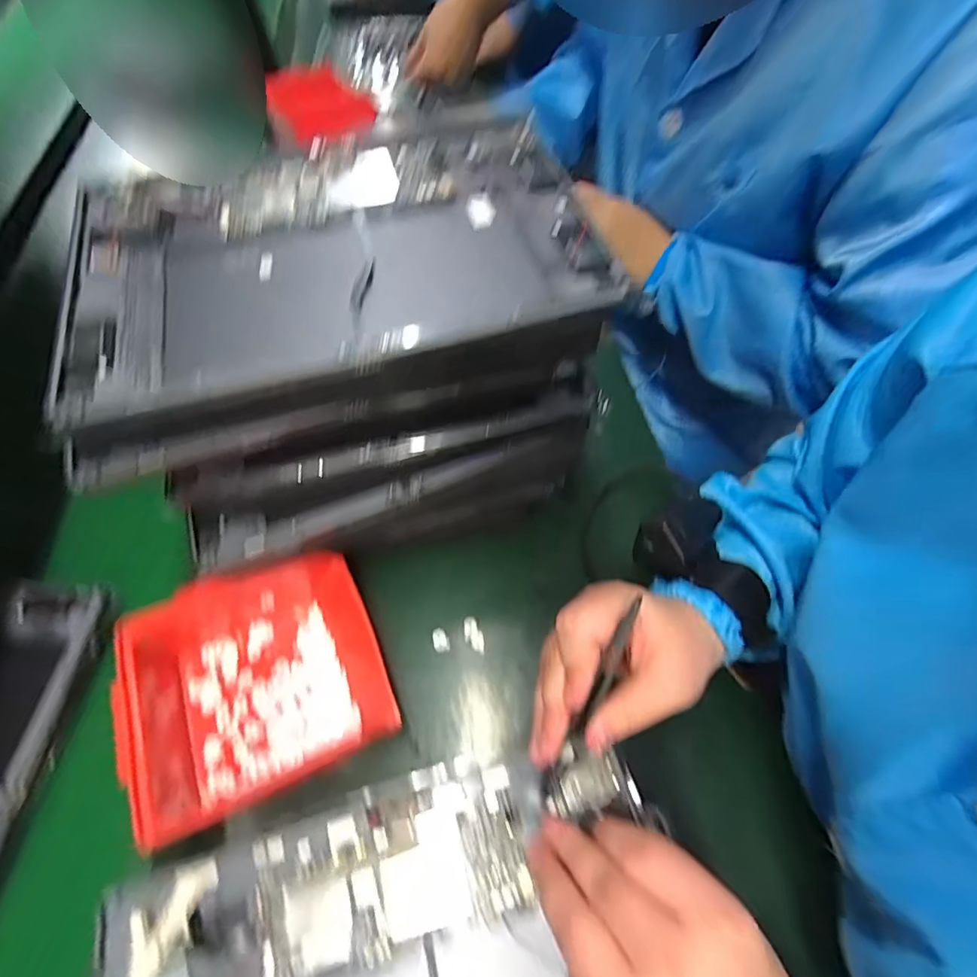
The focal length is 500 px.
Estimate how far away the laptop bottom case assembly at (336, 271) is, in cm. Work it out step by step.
Endpoints: (47, 395), (625, 278)
Physical size ≈ 30.7 cm
Size in pixels = √((625 − 47)² + (395 − 278)²) = 590 px
Distance = focal length × physical size ÷ size in pixels = 500 × 30.7 ÷ 590 = 26.0 cm
